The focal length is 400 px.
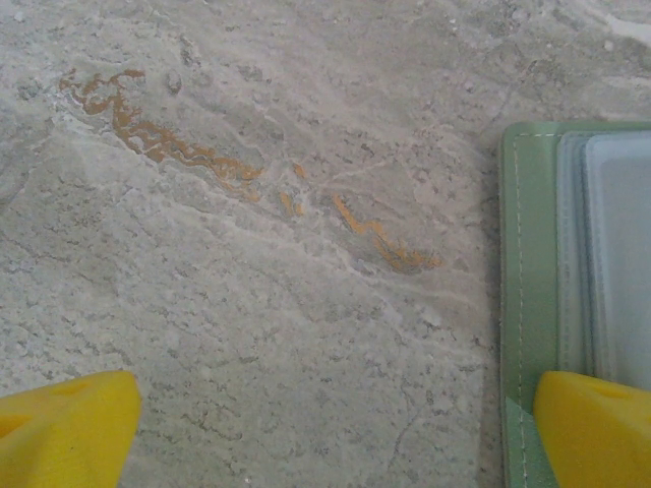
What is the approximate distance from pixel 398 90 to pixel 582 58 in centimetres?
4.9

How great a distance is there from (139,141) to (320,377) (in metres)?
0.09

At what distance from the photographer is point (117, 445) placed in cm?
8.6

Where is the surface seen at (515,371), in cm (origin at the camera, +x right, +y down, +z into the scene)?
(4.6, 3.1, 9.8)

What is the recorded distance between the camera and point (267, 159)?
112 millimetres

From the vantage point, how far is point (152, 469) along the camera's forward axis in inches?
4.13

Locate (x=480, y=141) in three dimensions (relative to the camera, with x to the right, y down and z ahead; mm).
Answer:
(40, -27, 106)

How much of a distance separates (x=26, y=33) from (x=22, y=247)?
0.07 m

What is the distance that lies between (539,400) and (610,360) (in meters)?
0.02

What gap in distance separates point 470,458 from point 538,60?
105 millimetres

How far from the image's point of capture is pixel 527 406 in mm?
96

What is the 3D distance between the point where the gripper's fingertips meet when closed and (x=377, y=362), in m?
0.01

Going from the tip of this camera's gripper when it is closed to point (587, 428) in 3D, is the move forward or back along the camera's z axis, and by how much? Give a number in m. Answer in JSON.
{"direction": "back", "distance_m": 0.017}

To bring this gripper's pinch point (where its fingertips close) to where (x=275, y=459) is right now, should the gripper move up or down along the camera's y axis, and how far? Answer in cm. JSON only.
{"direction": "down", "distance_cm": 2.0}

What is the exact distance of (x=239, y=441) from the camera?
103mm

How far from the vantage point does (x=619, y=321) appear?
94mm

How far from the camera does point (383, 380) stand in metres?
0.10

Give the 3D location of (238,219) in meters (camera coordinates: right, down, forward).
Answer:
(-0.025, -0.007, 0.111)

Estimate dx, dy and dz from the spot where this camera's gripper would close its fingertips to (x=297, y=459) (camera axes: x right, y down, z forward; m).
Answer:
(-0.010, 0.020, 0.008)

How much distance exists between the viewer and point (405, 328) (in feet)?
0.34

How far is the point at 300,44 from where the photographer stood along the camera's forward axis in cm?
11.5
